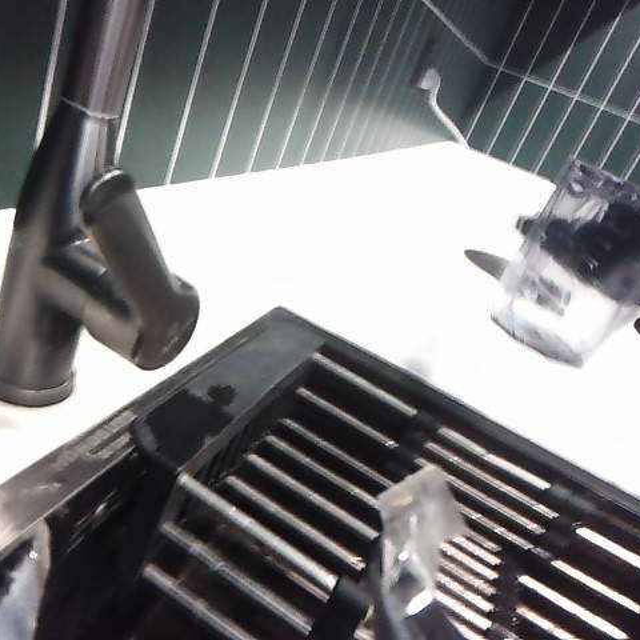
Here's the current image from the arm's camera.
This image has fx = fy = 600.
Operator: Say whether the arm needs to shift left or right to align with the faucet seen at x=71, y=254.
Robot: left
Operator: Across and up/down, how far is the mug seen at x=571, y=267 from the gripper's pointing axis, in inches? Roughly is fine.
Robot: 7 inches right, then 3 inches down
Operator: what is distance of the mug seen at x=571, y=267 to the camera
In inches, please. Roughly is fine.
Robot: 14 inches
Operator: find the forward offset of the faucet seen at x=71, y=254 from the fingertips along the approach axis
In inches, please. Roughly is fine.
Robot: 7 inches
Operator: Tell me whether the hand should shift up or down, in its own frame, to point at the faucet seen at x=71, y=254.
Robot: down
